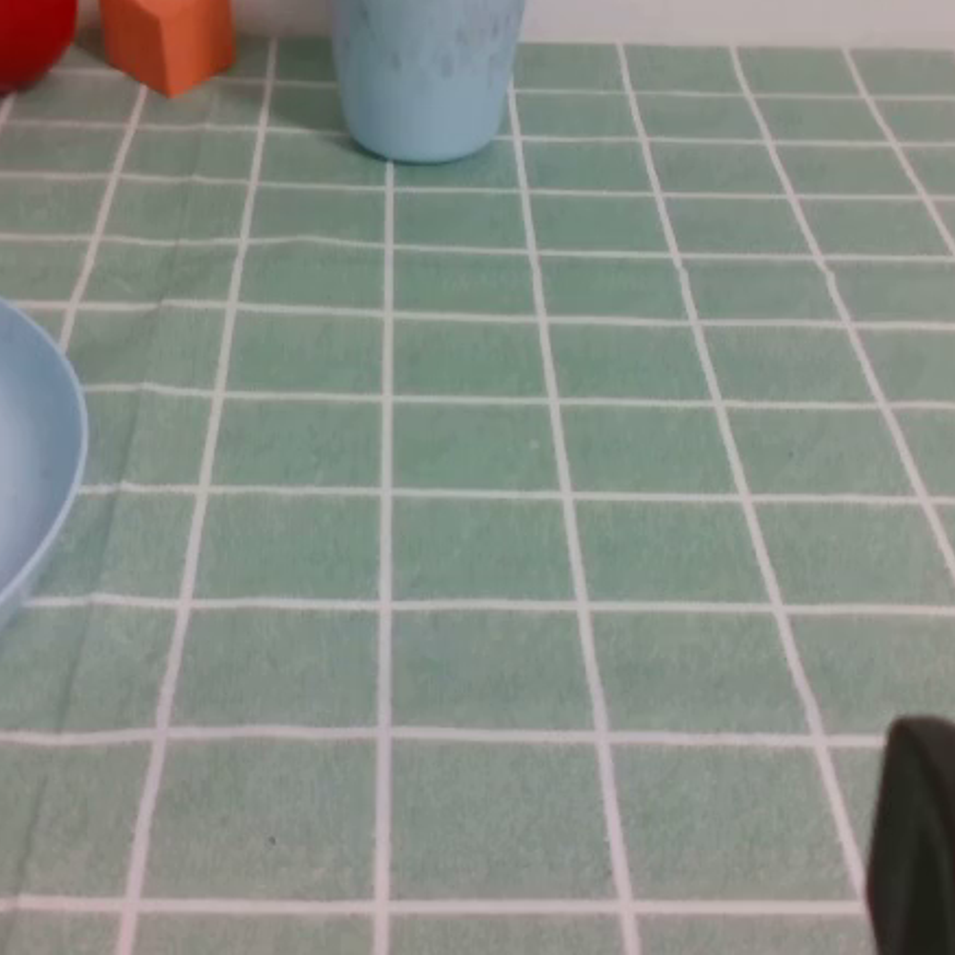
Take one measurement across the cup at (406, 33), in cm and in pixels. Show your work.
True size ≈ 6.6 cm
Edges: (333, 33), (516, 33)
Apparent size = 516 − 333 = 183 px
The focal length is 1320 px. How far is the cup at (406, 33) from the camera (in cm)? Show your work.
Depth = focal length × true size / apparent size = 1320 × 6.6 / 183 = 47.6 cm
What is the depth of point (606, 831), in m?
0.28
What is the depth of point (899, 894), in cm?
10.8
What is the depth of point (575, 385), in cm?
40.2
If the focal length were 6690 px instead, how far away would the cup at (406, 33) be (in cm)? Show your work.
Depth = focal length × true size / apparent size = 6690 × 6.6 / 183 = 241.3 cm
